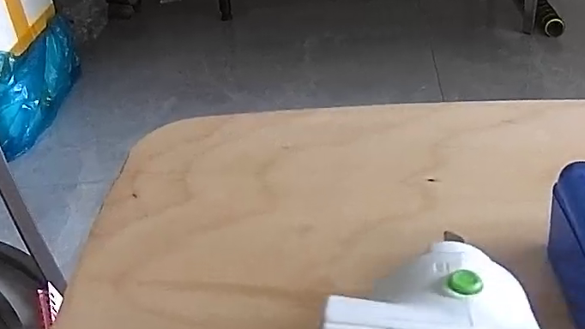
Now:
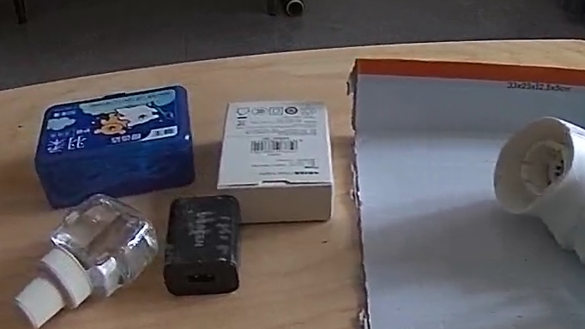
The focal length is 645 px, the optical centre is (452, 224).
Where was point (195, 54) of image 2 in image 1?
[450, 73]
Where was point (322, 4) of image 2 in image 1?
[579, 26]
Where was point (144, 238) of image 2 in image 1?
out of view
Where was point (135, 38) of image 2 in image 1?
[371, 47]
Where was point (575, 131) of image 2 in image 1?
out of view
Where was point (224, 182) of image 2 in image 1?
out of view
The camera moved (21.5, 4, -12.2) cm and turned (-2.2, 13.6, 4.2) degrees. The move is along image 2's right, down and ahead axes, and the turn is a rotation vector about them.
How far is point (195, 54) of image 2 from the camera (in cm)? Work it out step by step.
Same point in image 1: (450, 73)
Lens distortion: too large to triangulate
Estimated depth ≈ 112.1 cm
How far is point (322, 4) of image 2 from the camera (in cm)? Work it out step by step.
Same point in image 1: (579, 26)
Lens distortion: too large to triangulate
Estimated depth ≈ 131.8 cm
